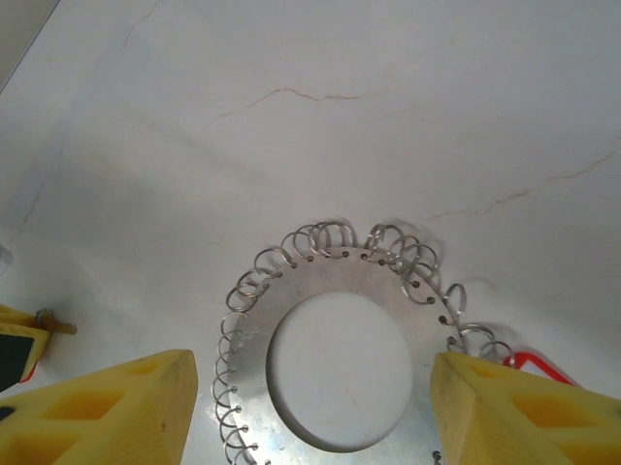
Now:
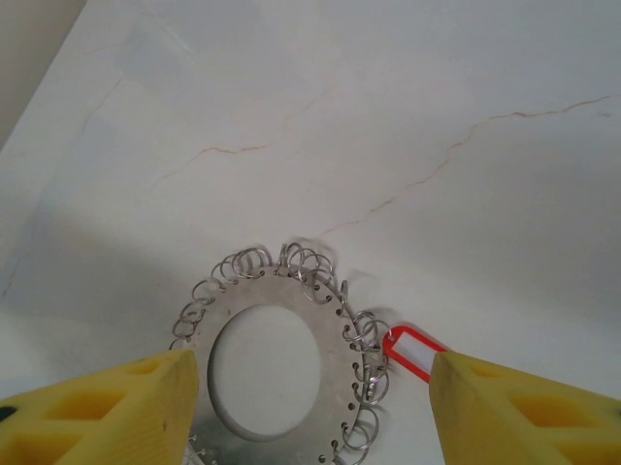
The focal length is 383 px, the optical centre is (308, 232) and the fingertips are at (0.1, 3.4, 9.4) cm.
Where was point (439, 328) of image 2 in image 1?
[575, 365]
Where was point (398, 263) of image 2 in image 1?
[526, 275]
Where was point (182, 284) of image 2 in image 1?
[244, 247]
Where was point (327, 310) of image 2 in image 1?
[427, 314]
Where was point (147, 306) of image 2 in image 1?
[196, 266]
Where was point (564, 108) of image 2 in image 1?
out of view
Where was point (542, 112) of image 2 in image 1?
out of view
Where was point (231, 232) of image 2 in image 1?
[308, 196]
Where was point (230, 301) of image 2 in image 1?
[302, 280]
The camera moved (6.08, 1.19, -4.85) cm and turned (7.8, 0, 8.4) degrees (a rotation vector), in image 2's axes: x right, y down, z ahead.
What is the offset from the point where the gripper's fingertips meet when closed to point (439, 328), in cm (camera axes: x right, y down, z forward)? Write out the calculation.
Match in image 1: (575, 365)
Lens distortion: small
Without the rotation = (575, 365) rotated by (-7.8, 0, -8.4) degrees = (610, 383)
Disparity in x = 610 - 439 = 171 px
Pixels from centre = 610 - 308 = 302 px
Depth = (focal length * move right - pixels from centre * move ahead) / disparity = (383 * 6.08 - 302 * (-4.85)) / 171 = (2328.64 - (-1464.7)) / 171 = 3793.34 / 171 = 22.2 cm
Right of the camera = (x - centre x) * depth / focal length = (439 - 308) * 22.2 / 383 = 7.6 cm
Down from the camera = (y - centre y) * depth / focal length = (328 - 232) * 22.2 / 383 = 5.6 cm
From the fingertips = (right, down, depth) - fingertips = (7.6, 5.6, 22.2) - (0.1, 3.4, 9.4) = (7.5, 2.2, 12.8) cm
Would closing now pinch that exact spot? no
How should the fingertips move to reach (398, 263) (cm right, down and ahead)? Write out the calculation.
Match in image 1: (526, 275)
Lens distortion: small
Without the rotation = (526, 275) rotated by (-7.8, 0, -8.4) degrees = (538, 295)
Disparity in x = 538 - 398 = 140 px
Pixels from centre = 538 - 308 = 230 px
Depth = (focal length * move right - pixels from centre * move ahead) / disparity = (383 * 6.08 - 230 * (-4.85)) / 140 = (2328.64 - (-1115.5)) / 140 = 3444.14 / 140 = 24.6 cm
Right of the camera = (x - centre x) * depth / focal length = (398 - 308) * 24.6 / 383 = 5.8 cm
Down from the camera = (y - centre y) * depth / focal length = (263 - 232) * 24.6 / 383 = 2.0 cm
From the fingertips = (right, down, depth) - fingertips = (5.8, 2.0, 24.6) - (0.1, 3.4, 9.4) = (5.7, -1.4, 15.2) cm
Would closing now pinch that exact spot? no
